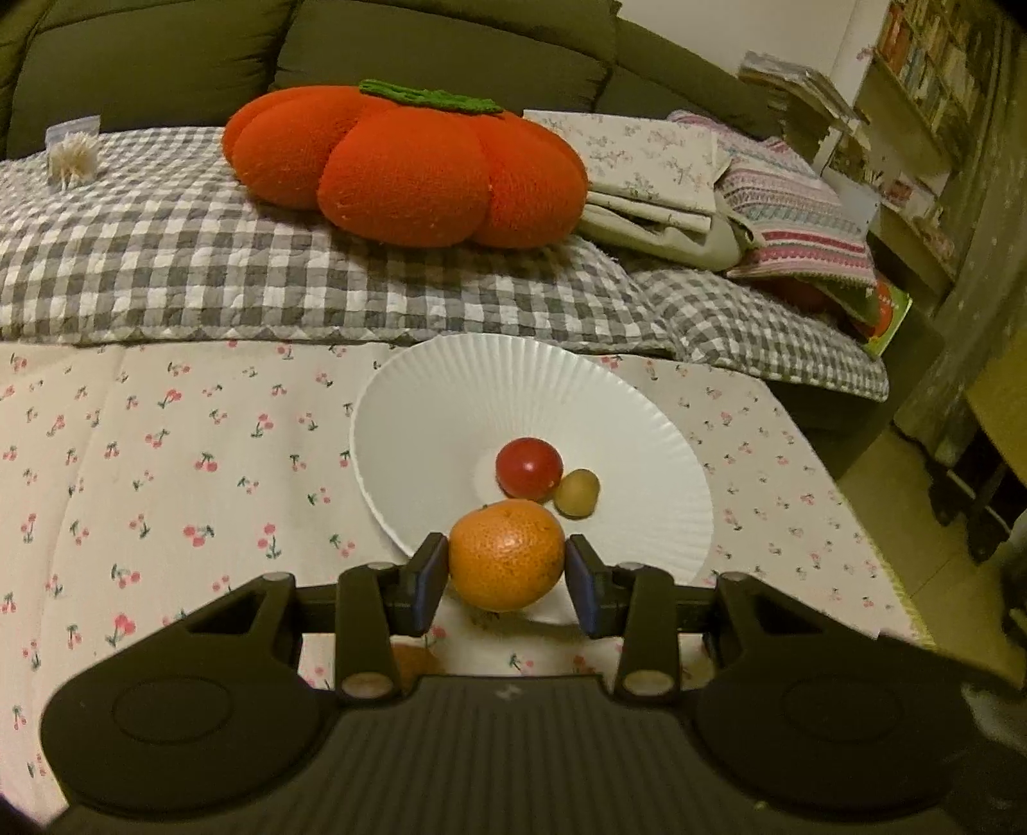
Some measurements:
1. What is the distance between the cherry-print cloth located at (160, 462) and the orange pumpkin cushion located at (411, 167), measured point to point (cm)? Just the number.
25.2
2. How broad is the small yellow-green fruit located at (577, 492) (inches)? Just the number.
1.0
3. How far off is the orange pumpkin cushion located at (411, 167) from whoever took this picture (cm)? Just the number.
29.4
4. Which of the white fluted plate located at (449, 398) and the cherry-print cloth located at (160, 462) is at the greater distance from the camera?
white fluted plate
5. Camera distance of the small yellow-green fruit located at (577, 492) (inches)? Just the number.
10.6
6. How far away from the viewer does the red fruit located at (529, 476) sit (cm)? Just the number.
26.4
